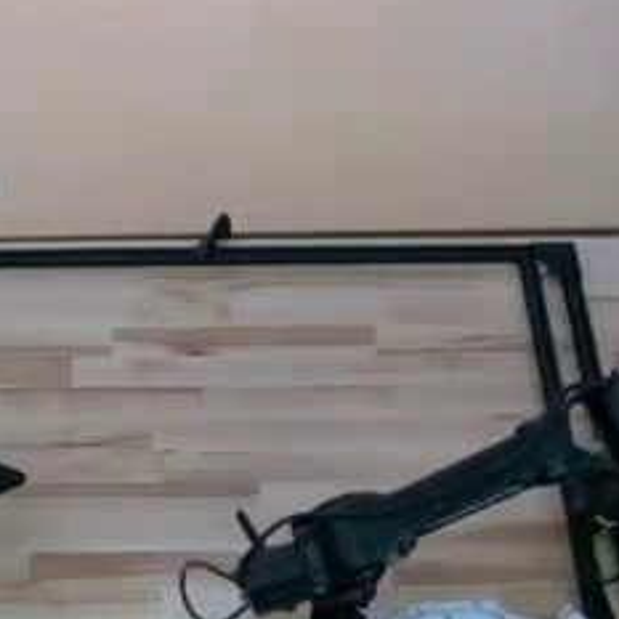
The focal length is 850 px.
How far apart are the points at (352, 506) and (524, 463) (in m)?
0.150
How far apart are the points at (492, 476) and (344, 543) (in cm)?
13.8
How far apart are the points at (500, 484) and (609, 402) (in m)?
0.114
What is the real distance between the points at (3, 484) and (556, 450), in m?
0.536
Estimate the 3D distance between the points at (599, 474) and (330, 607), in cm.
33.3
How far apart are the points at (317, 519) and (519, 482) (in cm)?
17.7
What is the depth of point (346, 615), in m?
0.894
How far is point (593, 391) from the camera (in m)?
0.704
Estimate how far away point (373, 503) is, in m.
0.730
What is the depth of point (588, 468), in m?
0.662
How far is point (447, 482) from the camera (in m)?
0.701
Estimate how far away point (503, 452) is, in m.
0.679
